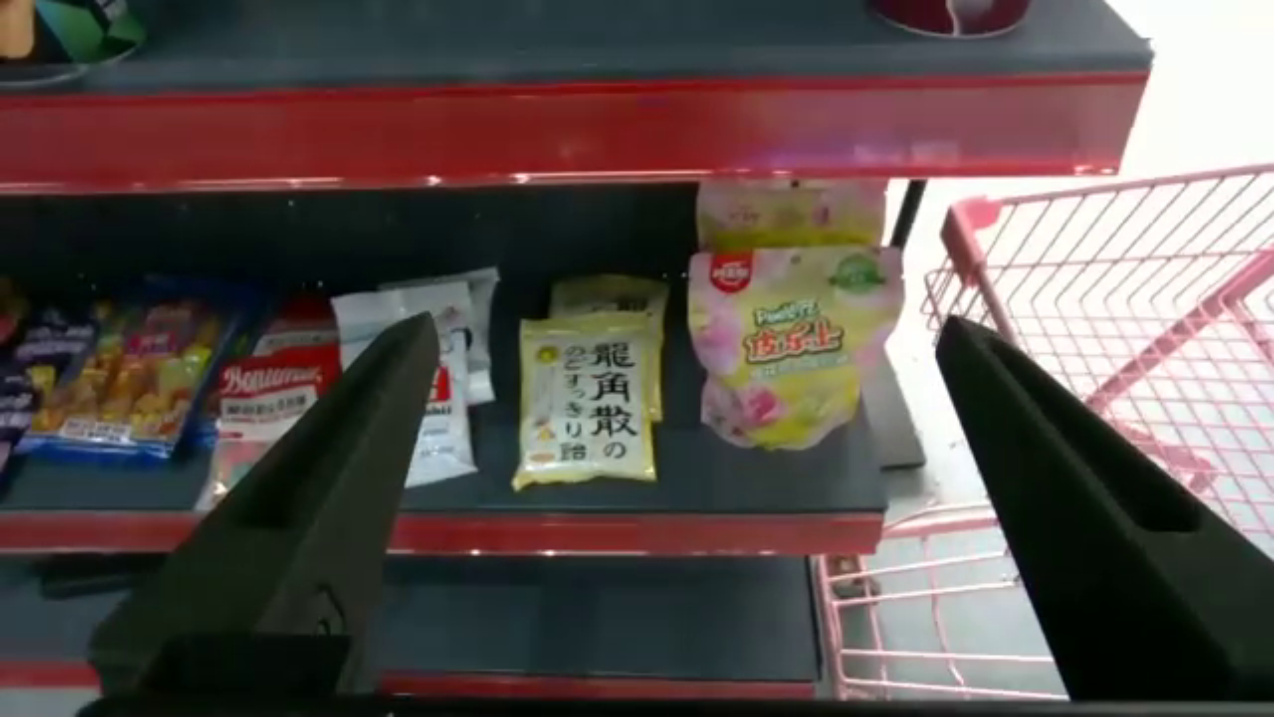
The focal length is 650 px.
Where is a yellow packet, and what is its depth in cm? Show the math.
Position in the image: (586, 439)
Endpoints: (522, 401), (645, 401)
Size in the image = 645 - 522 = 123 px
Physical size ≈ 12.2 cm
Distance from the camera = focal length × physical size / size in the image = 650 × 12.2 / 123 = 64.5 cm
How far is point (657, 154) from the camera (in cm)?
26.7
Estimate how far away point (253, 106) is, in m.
0.267
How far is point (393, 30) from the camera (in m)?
0.283
